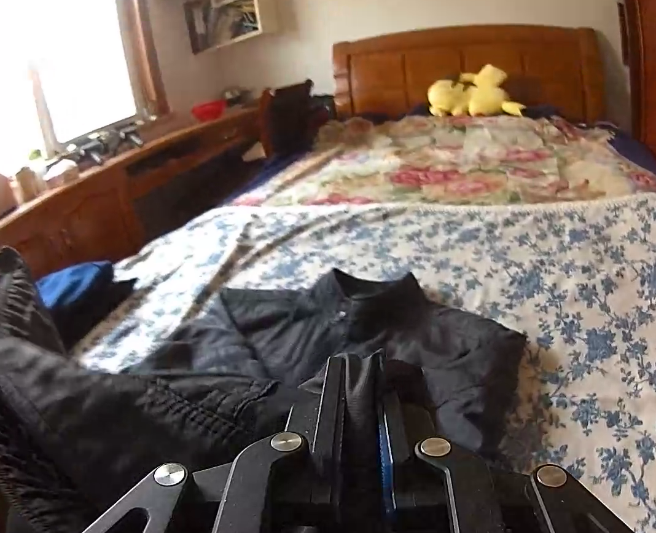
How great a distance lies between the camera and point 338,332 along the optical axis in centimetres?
50.6

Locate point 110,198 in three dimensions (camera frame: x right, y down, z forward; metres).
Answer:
(-0.861, -0.265, 1.297)

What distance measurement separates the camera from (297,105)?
5.489ft

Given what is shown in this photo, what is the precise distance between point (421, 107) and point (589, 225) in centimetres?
124.5

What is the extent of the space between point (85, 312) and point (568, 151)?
58.85 inches

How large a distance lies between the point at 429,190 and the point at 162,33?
1.91 meters

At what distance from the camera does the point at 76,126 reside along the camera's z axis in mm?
1533

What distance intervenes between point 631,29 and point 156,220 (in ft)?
7.26

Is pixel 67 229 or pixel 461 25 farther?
pixel 461 25

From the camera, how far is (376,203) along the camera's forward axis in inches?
38.26

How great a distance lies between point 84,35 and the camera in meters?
1.43

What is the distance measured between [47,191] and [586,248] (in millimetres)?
1694

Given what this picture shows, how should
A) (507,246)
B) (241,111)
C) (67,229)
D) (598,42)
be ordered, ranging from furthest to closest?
(241,111), (598,42), (67,229), (507,246)

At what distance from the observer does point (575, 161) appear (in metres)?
0.96

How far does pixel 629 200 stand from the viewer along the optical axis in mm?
610

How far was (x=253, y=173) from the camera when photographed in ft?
5.59

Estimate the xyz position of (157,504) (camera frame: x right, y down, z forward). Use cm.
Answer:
(-3.2, 4.3, 5.4)

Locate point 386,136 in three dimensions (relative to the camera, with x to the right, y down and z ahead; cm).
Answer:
(25.1, -57.4, 159.2)

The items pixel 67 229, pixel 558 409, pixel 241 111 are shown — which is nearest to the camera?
pixel 558 409

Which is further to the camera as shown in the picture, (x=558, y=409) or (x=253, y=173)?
(x=253, y=173)

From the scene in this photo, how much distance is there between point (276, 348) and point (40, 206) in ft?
3.63

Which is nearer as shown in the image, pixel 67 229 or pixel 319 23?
pixel 67 229

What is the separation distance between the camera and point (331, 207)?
97.6cm
